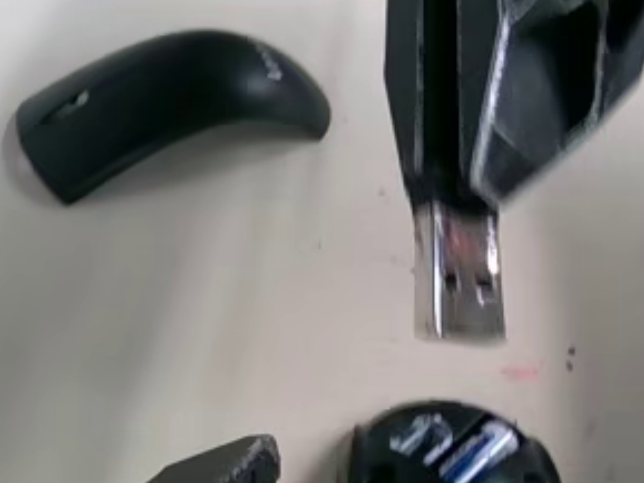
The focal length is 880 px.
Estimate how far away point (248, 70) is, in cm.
31.0
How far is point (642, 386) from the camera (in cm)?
27.2
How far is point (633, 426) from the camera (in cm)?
26.3
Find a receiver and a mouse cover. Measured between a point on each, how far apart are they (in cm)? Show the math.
Receiver: pixel (457, 270), depth ≈ 9.2 cm
Mouse cover: pixel (172, 107), depth ≈ 29.9 cm
Difference in the image plane ≈ 11.3 cm
Depth difference = 29.9 - 9.2 = 20.7 cm
Distance = √(difference in the image plane² + depth difference²) = √(11.3² + 20.7²) = 23.6 cm
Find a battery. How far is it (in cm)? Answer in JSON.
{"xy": [475, 457], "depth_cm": 22.5}
